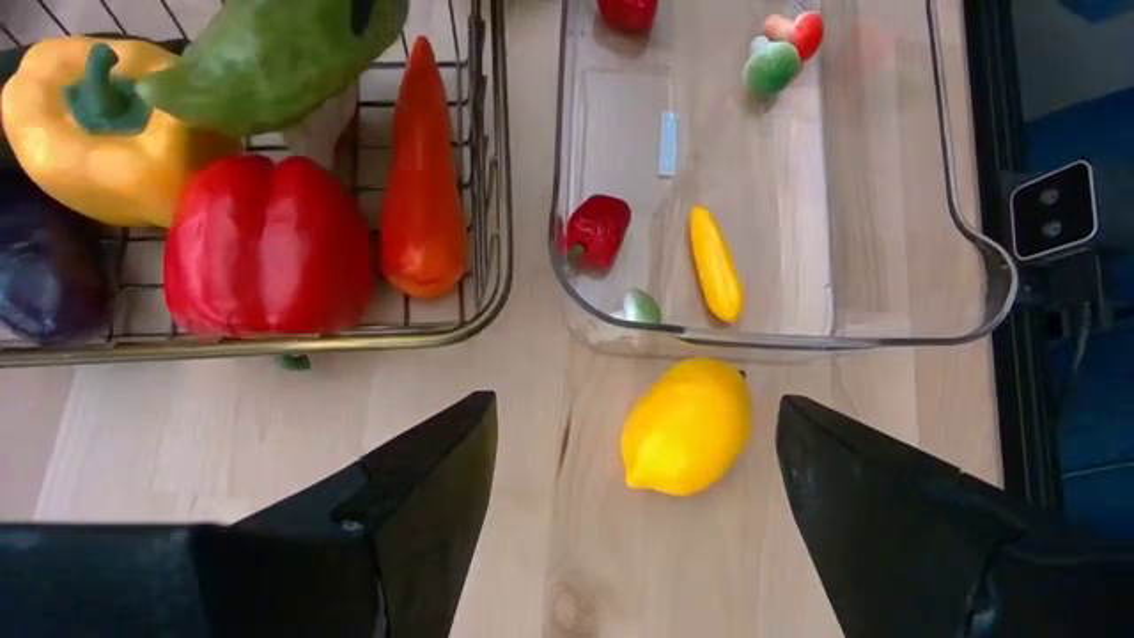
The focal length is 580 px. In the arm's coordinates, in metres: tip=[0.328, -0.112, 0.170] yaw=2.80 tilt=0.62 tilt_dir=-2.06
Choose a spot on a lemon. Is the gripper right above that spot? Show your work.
Lemon: at (690, 426)
Spot straight below the gripper: (558, 460)
Error right in the picture ≈ 0.054 m
Error up in the picture ≈ 0.012 m
Picture right, in the arm's axes = (cos(yaw), sin(yaw)) = (cos(2.80), sin(2.80)) = (-0.942, 0.335)
Picture up, in the arm's axes = (-sin(yaw), cos(yaw)) = (-0.335, -0.942)
Move = error right × picture right + error up × picture up = 0.054 × (-0.942, 0.335) + 0.012 × (-0.335, -0.942) = (-0.055, 0.007) m
Goal = tip + move = (0.328, -0.112) + (-0.055, 0.007) = (0.273, -0.105) m
Distance to move = √((-0.055)² + 0.007²) = 0.055 m
Lined up (within 0.02 m)? 0.055 ≥ 0.02, so no
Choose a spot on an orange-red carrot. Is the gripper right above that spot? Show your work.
Orange-red carrot: at (422, 169)
Spot straight below the gripper: (558, 460)
Error right in the picture ≈ -0.066 m
Error up in the picture ≈ 0.130 m
Picture right, in the arm's axes = (cos(yaw), sin(yaw)) = (cos(2.80), sin(2.80)) = (-0.942, 0.335)
Picture up, in the arm's axes = (-sin(yaw), cos(yaw)) = (-0.335, -0.942)
Move = error right × picture right + error up × picture up = -0.066 × (-0.942, 0.335) + 0.130 × (-0.335, -0.942) = (0.019, -0.145) m
Goal = tip + move = (0.328, -0.112) + (0.019, -0.145) = (0.347, -0.257) m
Distance to move = √(0.019² + (-0.145)²) = 0.146 m
Lined up (within 0.02 m)? 0.146 ≥ 0.02, so no
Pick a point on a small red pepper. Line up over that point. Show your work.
Small red pepper: at (598, 233)
Spot straight below the gripper: (558, 460)
Error right in the picture ≈ 0.017 m
Error up in the picture ≈ 0.107 m
Picture right, in the arm's axes = (cos(yaw), sin(yaw)) = (cos(2.80), sin(2.80)) = (-0.942, 0.335)
Picture up, in the arm's axes = (-sin(yaw), cos(yaw)) = (-0.335, -0.942)
Move = error right × picture right + error up × picture up = 0.017 × (-0.942, 0.335) + 0.107 × (-0.335, -0.942) = (-0.052, -0.095) m
Goal = tip + move = (0.328, -0.112) + (-0.052, -0.095) = (0.276, -0.207) m
Distance to move = √((-0.052)² + (-0.095)²) = 0.108 m
Lined up before the move (within 0.02 m)? 0.108 ≥ 0.02, so no
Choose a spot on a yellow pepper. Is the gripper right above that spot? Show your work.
Yellow pepper: at (80, 114)
Spot straight below the gripper: (558, 460)
Error right in the picture ≈ -0.196 m
Error up in the picture ≈ 0.131 m
Picture right, in the arm's axes = (cos(yaw), sin(yaw)) = (cos(2.80), sin(2.80)) = (-0.942, 0.335)
Picture up, in the arm's axes = (-sin(yaw), cos(yaw)) = (-0.335, -0.942)
Move = error right × picture right + error up × picture up = -0.196 × (-0.942, 0.335) + 0.131 × (-0.335, -0.942) = (0.141, -0.189) m
Goal = tip + move = (0.328, -0.112) + (0.141, -0.189) = (0.469, -0.301) m
Distance to move = √(0.141² + (-0.189)²) = 0.236 m
Lined up (within 0.02 m)? 0.236 ≥ 0.02, so no
